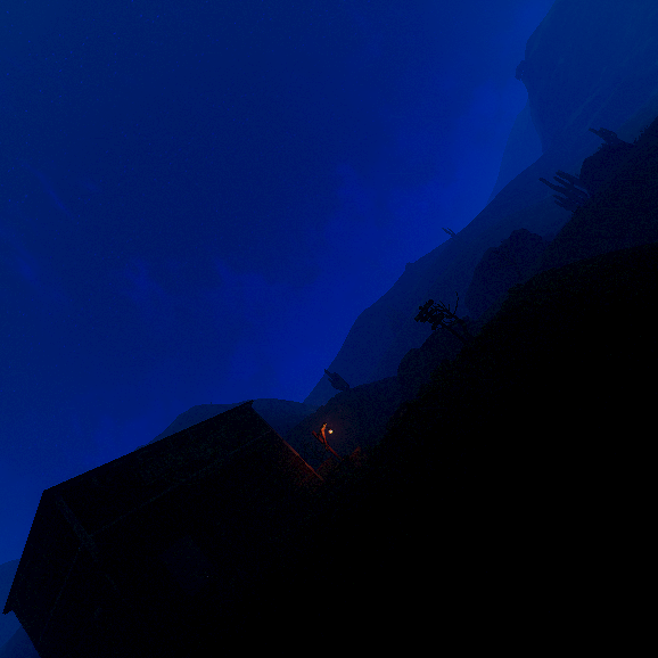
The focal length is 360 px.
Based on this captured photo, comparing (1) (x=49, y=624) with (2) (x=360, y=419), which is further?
(2) (x=360, y=419)

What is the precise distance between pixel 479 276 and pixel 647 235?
811 inches

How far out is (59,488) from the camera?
12759 mm

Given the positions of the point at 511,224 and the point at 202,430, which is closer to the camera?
the point at 202,430

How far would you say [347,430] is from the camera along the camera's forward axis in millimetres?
35776

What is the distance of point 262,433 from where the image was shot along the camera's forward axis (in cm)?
1999

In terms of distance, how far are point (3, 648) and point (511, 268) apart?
8079 centimetres

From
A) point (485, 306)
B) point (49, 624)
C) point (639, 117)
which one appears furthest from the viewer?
point (639, 117)

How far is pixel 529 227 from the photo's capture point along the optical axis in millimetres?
62212

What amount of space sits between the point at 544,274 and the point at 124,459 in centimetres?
2208

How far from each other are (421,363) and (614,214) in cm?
1954

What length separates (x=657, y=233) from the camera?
2528cm

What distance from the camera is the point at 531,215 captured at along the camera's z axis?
64601 millimetres

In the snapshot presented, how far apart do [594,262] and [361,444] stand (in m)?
20.5

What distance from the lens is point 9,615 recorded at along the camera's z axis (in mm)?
75068

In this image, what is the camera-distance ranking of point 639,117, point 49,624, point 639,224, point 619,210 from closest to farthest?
point 49,624 → point 639,224 → point 619,210 → point 639,117

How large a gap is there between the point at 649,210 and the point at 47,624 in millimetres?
42447

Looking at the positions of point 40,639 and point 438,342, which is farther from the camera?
point 438,342

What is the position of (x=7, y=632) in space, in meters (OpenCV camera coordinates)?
(-61.62, 58.28, 69.60)

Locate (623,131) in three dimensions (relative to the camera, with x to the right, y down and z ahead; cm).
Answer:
(5090, -3400, 6287)

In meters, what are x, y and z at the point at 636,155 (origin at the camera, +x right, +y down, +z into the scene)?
(27.82, -15.59, 32.73)

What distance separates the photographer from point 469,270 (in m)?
64.9

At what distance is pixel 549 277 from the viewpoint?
17767 millimetres
